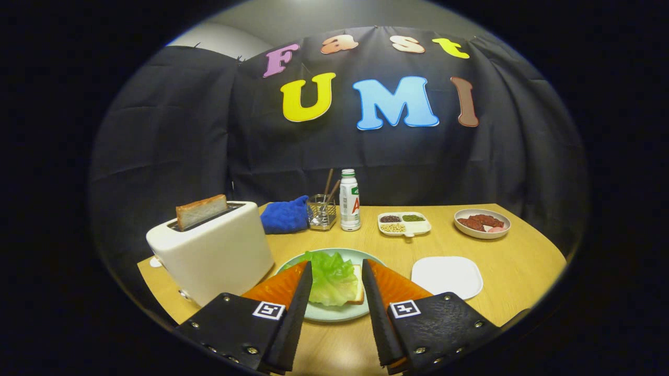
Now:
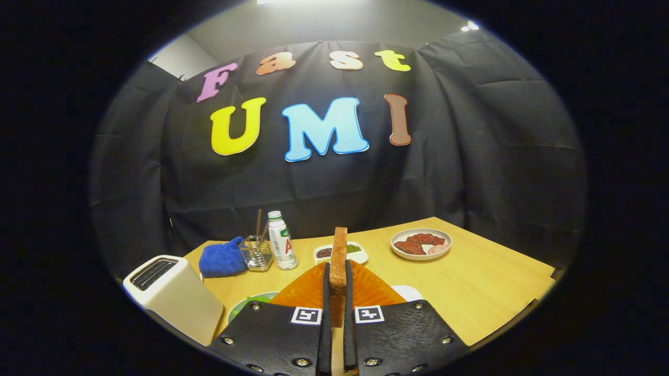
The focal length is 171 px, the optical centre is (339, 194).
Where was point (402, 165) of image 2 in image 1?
[469, 146]
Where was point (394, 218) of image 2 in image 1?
[458, 198]
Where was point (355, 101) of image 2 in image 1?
[423, 80]
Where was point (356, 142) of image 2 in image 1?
[427, 117]
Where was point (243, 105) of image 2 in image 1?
[314, 79]
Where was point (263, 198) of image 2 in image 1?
[332, 162]
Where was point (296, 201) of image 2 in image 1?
[365, 168]
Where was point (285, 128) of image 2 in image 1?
[357, 100]
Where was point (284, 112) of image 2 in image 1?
[355, 85]
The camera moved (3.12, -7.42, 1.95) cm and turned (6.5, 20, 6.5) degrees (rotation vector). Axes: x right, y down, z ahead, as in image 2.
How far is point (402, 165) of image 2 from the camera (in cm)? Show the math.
Match in image 1: (469, 146)
Lens distortion: too large to triangulate
Estimated depth ≈ 74.9 cm
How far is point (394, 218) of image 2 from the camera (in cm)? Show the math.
Match in image 1: (458, 198)
Lens distortion: too large to triangulate
Estimated depth ≈ 78.6 cm
